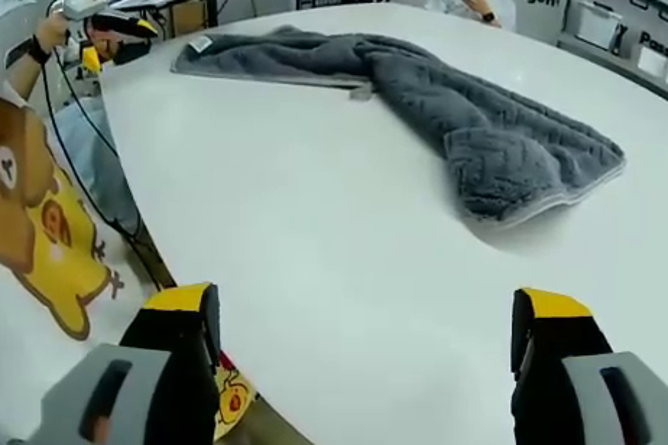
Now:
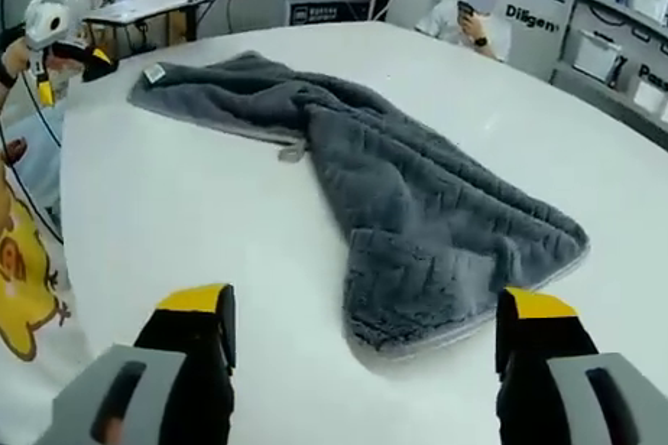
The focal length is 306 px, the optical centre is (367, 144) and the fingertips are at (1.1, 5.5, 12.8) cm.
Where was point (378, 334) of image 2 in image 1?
[498, 202]
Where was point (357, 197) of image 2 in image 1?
[440, 111]
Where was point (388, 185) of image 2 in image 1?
[461, 103]
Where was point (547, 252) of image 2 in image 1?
[594, 158]
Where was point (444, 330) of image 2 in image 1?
[548, 193]
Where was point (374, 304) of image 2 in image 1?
[488, 178]
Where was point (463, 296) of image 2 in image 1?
[553, 170]
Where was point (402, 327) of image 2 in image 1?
[518, 191]
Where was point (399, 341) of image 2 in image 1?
[518, 204]
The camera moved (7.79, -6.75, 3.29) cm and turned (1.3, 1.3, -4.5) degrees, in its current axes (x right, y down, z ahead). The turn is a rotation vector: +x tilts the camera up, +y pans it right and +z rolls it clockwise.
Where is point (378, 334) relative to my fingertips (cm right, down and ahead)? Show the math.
Same point in image 1: (498, 202)
Lens distortion: too large to triangulate
Estimated depth ~ 16.9 cm
Right of the camera ~ 0.7 cm
Down from the camera ~ 12.2 cm
From the fingertips = (right, down, depth) - fingertips = (0.7, 12.2, 16.9) - (1.1, 5.5, 12.8) = (-0.4, 6.7, 4.1) cm
Between the fingers? no
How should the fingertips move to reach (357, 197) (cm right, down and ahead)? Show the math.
Same point in image 1: (440, 111)
Lens distortion: small
Without the rotation = (440, 111) rotated by (-1.3, -1.3, 4.5) degrees = (435, 124)
Disparity in x = 435 - 357 = 78 px
Pixels from centre = 435 - 367 = 68 px
Depth = (focal length * move right - pixels from centre * move ahead) / disparity = (306 * 7.79 - 68 * 3.29) / 78 = (2383.74 - 223.72) / 78 = 2160.02 / 78 = 27.7 cm
Right of the camera = (x - centre x) * depth / focal length = (357 - 367) * 27.7 / 306 = -0.9 cm
Down from the camera = (y - centre y) * depth / focal length = (197 - 144) * 27.7 / 306 = 4.8 cm
From the fingertips = (right, down, depth) - fingertips = (-0.9, 4.8, 27.7) - (1.1, 5.5, 12.8) = (-2.0, -0.7, 14.9) cm
Between the fingers? no
